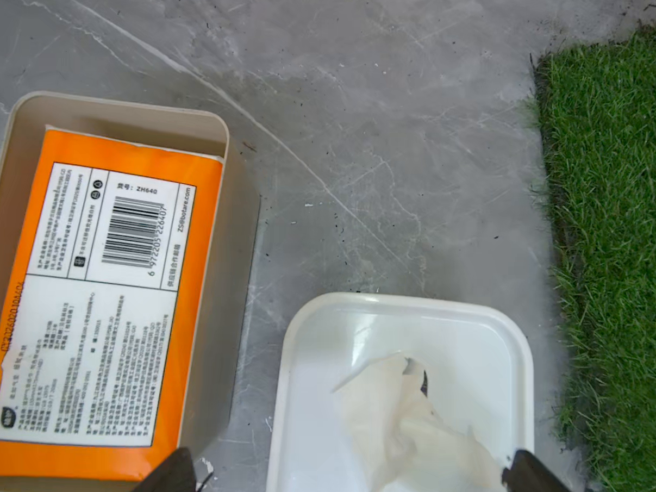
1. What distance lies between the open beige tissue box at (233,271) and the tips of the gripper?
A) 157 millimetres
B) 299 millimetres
A
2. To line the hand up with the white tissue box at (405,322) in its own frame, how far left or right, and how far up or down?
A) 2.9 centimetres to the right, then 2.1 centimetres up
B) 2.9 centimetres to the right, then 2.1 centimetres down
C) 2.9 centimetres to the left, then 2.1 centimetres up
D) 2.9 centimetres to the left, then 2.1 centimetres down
B
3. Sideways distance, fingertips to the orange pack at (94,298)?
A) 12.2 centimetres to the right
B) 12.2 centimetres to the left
B
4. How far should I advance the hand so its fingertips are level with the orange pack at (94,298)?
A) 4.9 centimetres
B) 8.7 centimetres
B
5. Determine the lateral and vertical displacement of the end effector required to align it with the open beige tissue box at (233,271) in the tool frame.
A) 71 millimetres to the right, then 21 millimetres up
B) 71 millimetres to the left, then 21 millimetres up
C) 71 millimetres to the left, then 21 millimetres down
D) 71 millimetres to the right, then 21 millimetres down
C
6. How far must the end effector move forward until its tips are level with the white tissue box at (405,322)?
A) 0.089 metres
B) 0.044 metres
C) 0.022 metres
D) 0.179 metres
A
